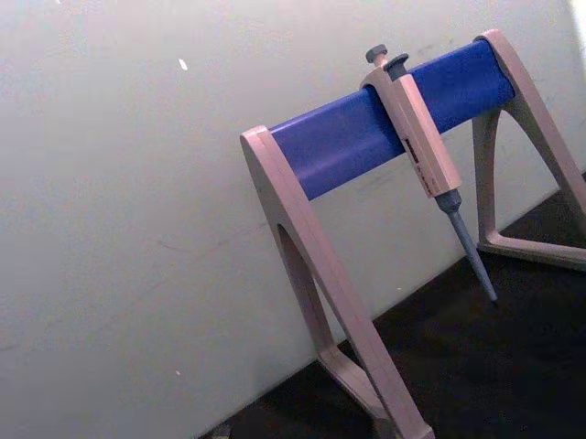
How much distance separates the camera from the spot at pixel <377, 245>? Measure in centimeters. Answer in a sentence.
In this image, the depth of the spot at pixel <377, 245> is roughly 44.5 centimeters.

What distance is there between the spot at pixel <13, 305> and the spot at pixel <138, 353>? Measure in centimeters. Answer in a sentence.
Measured in 3D, the distance from the spot at pixel <13, 305> to the spot at pixel <138, 353> is 12.6 centimeters.

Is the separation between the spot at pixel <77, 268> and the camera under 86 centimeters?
Yes.

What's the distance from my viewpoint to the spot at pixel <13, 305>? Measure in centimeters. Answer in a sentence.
From the viewpoint of this photo, the spot at pixel <13, 305> is 33.5 centimeters away.

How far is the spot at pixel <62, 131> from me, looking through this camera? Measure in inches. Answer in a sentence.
The distance between the lens and the spot at pixel <62, 131> is 12.5 inches.

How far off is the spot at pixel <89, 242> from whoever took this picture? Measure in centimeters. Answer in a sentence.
The range from the camera to the spot at pixel <89, 242> is 34.5 centimeters.

